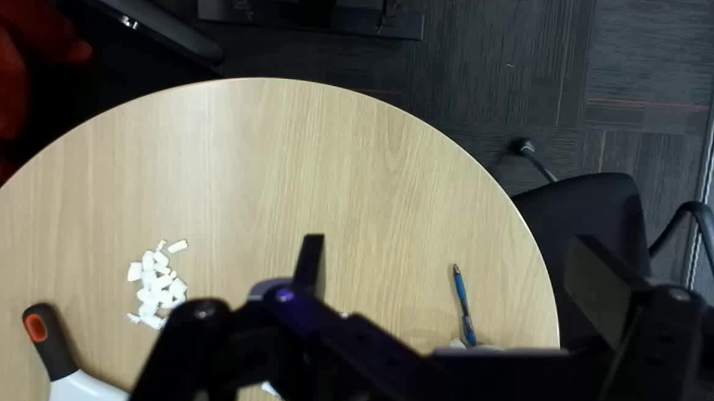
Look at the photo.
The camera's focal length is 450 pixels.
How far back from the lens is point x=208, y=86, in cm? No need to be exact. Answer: ~59 cm.
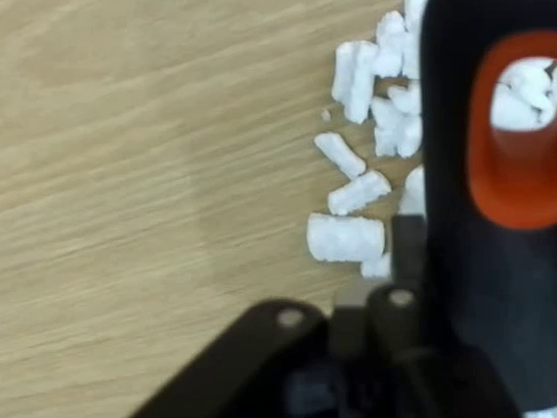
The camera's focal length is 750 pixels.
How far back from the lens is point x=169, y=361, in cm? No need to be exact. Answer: ~41 cm.
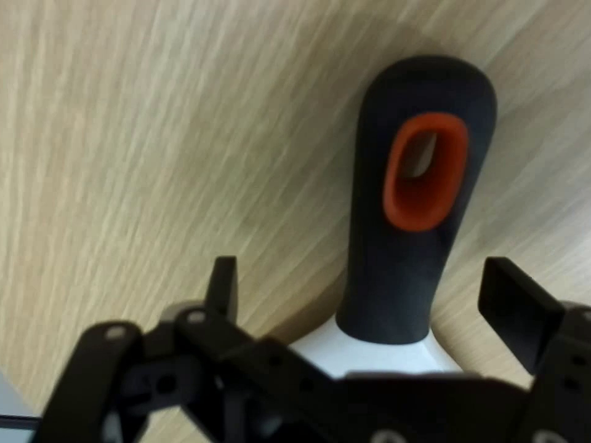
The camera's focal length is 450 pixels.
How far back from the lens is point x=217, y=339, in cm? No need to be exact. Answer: ~10 cm.
